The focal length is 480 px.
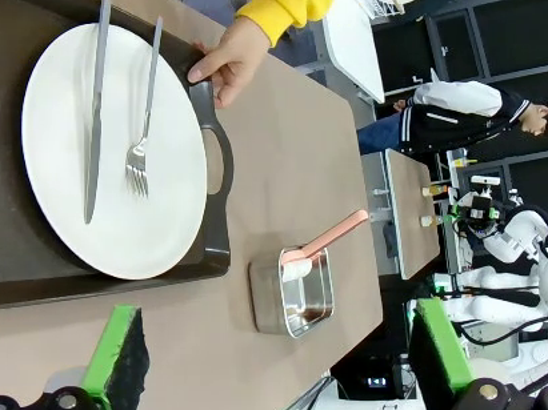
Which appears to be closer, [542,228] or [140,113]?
[140,113]

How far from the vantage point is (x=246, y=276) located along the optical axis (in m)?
0.664

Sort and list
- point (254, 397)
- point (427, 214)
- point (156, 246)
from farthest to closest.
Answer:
point (427, 214) > point (254, 397) > point (156, 246)

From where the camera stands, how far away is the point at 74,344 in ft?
1.273

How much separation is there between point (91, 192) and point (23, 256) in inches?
3.49

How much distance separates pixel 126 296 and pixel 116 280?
2.9 centimetres

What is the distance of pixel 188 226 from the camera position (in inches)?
20.75

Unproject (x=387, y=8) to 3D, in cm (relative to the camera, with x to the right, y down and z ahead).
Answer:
(45.5, -78.2, 179.0)

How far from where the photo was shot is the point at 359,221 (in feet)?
2.174

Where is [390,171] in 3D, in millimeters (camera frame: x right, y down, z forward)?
(499, -144, 2040)

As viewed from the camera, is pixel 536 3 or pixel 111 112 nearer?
pixel 111 112

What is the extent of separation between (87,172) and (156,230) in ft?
0.333

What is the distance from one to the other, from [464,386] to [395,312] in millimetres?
2160

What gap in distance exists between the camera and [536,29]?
3.486 m

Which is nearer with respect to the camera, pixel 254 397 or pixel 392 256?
pixel 254 397

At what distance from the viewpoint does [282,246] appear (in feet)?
2.531

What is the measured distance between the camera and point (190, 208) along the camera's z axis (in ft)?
1.757

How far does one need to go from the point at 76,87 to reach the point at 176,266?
0.222m

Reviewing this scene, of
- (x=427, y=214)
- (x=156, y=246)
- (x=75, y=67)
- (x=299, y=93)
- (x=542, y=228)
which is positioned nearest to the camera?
(x=75, y=67)

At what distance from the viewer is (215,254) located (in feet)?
1.912

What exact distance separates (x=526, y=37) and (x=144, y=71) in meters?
4.006

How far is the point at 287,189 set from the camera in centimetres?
82.4

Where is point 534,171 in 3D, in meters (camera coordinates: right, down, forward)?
(2.187, -0.265, 3.667)
